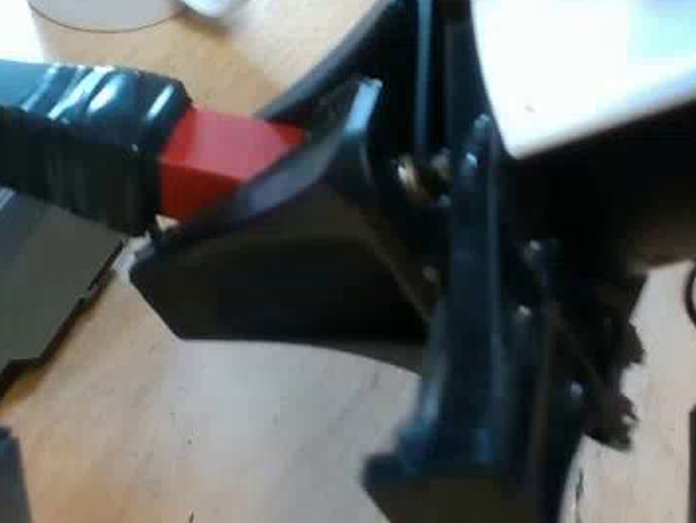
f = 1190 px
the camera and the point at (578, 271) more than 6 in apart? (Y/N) Y
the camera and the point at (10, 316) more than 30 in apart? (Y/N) N
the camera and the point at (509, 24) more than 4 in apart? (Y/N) Y
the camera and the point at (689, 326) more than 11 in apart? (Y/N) Y
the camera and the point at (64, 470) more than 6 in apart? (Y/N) Y
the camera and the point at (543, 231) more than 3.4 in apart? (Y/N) Y
